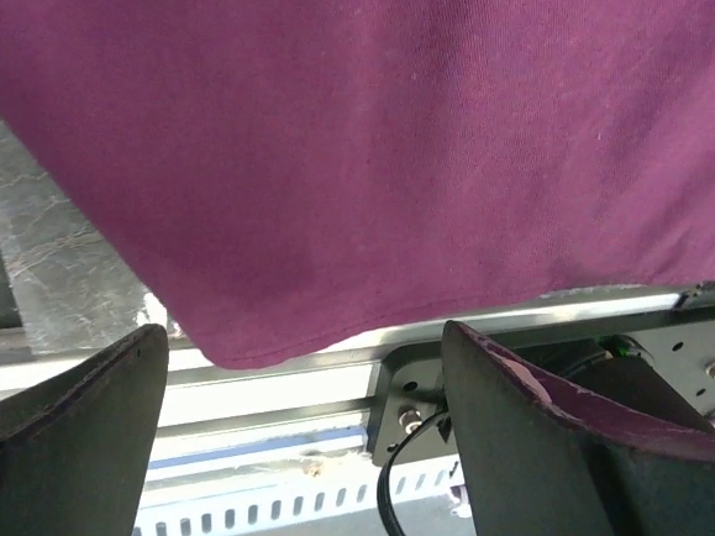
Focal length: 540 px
How far is point column 71, row 519 from point column 175, row 74? Give it in m. Round it. Use a full sentence.
Answer:
The distance from point column 71, row 519 to point column 175, row 74 is 0.10 m.
Determine whether point column 175, row 74 is positioned farther from the camera than point column 71, row 519. (Y/N)
Answer:
Y.
Depth estimate for point column 73, row 534, please. Give it in m. Round it. Use a full sentence.
Answer:
Point column 73, row 534 has a depth from the camera of 0.08 m.
camera to point column 562, row 58 distance pls
Give it in m. Round it. Tell me briefly.
Answer:
The depth at point column 562, row 58 is 0.16 m.
Depth ordering question: point column 57, row 77 in front of point column 108, row 194 relative to the camera? (Y/N)
Answer:
Y.
Estimate the distance from the camera to point column 110, row 148. Give it in m. Round it. Use a full sentence.
Answer:
The distance from the camera to point column 110, row 148 comes out to 0.14 m.
